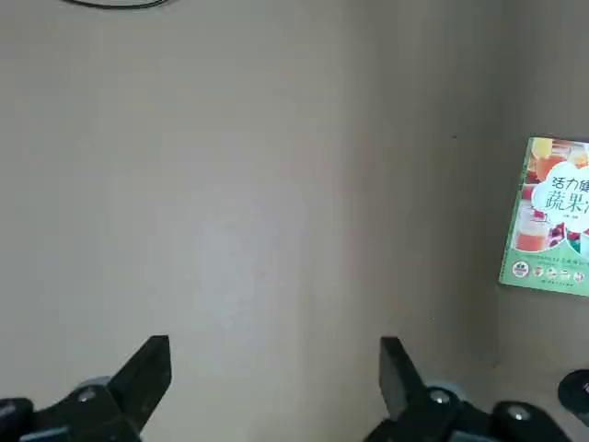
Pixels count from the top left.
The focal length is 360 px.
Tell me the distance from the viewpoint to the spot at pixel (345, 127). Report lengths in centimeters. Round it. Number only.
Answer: 57
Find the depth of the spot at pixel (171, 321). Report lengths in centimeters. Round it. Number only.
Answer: 62
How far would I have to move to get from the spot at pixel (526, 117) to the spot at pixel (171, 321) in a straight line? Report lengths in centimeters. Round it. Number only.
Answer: 68
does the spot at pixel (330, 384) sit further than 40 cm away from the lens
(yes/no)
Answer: Yes
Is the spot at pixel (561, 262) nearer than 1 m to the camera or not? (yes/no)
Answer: Yes
